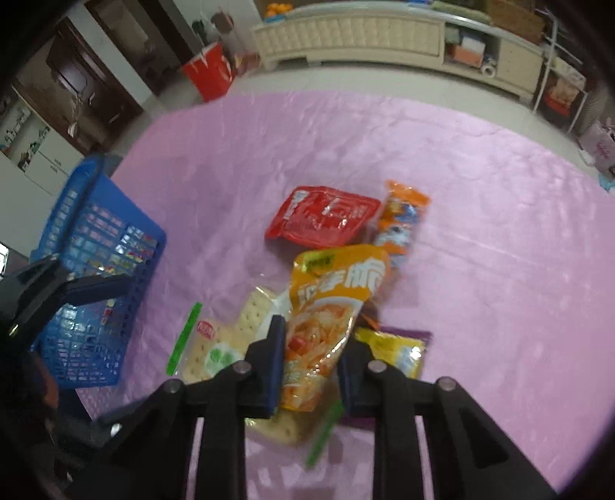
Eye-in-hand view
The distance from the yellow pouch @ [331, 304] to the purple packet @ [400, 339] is 0.062 m.
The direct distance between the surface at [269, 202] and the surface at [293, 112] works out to 0.146 m.
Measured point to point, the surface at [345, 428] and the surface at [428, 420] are 0.095 m apart.
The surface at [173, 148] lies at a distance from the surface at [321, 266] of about 0.355 m.
